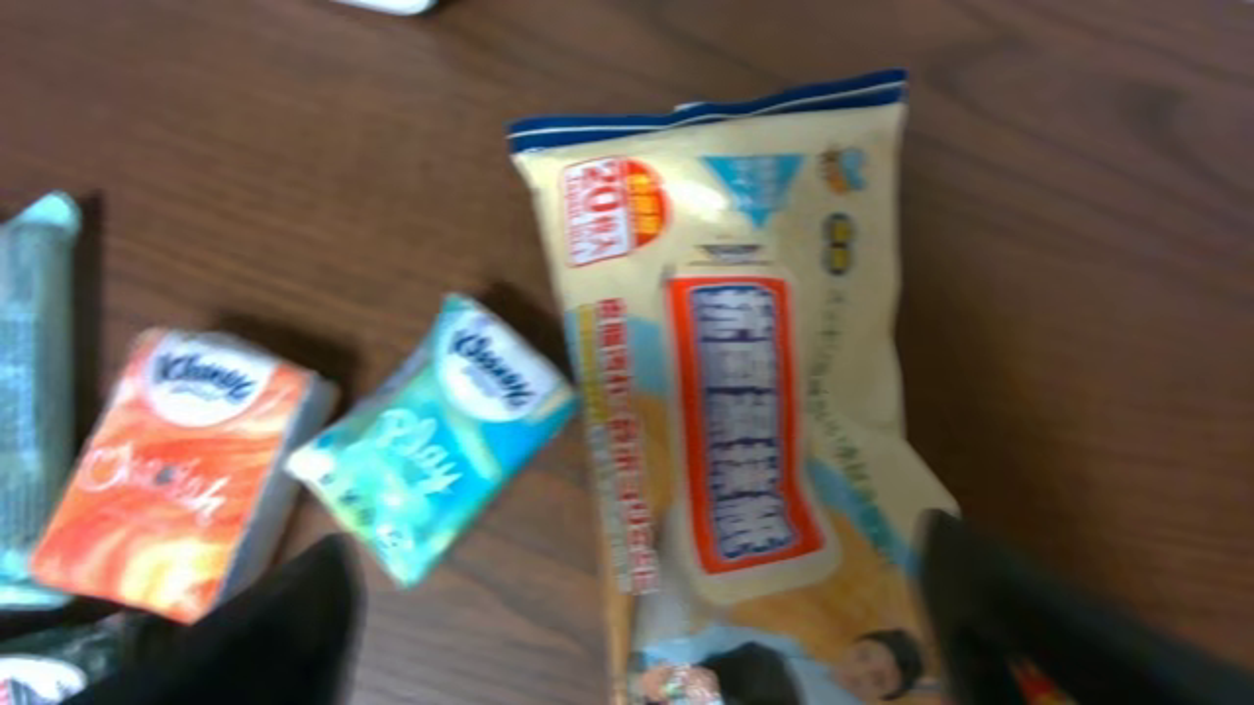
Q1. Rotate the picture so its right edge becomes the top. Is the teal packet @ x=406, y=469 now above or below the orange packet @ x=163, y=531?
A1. Above.

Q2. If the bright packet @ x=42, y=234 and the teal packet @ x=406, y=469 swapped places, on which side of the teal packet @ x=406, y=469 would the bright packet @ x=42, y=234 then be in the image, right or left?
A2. Right.

